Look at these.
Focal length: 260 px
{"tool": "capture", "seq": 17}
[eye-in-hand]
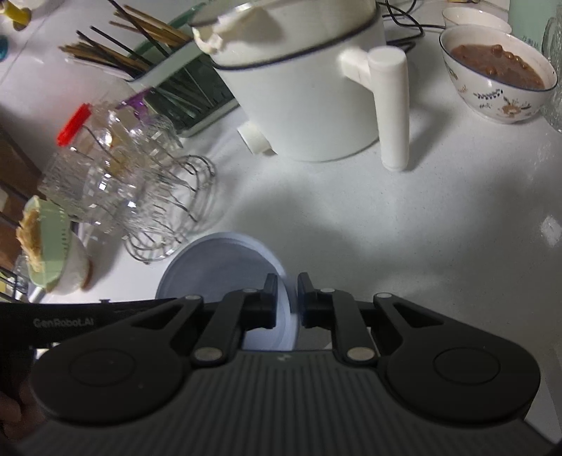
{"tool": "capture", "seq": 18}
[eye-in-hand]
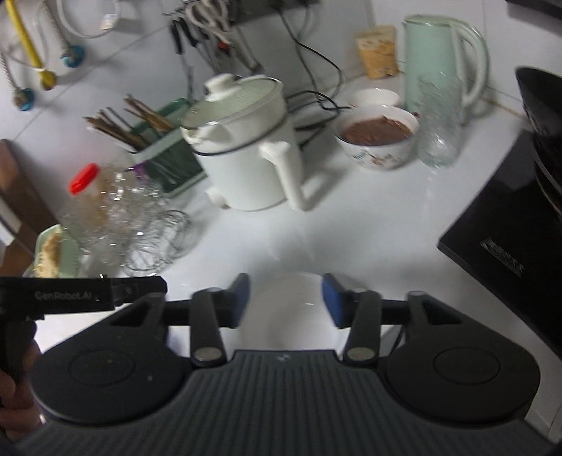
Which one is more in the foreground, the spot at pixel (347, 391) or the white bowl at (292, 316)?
the spot at pixel (347, 391)
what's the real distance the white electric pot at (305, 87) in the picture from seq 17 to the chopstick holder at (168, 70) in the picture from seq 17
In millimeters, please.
234 millimetres
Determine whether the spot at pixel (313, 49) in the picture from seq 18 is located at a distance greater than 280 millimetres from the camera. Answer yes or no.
yes
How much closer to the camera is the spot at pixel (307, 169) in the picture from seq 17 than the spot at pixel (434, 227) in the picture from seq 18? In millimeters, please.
50 millimetres
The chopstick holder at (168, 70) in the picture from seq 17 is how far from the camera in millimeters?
295 millimetres
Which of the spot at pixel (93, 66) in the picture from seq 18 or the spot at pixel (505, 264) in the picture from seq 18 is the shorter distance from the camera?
the spot at pixel (505, 264) in the picture from seq 18
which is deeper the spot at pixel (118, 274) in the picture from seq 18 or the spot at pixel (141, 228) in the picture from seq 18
the spot at pixel (118, 274) in the picture from seq 18
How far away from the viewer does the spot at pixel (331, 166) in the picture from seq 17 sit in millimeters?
267 millimetres
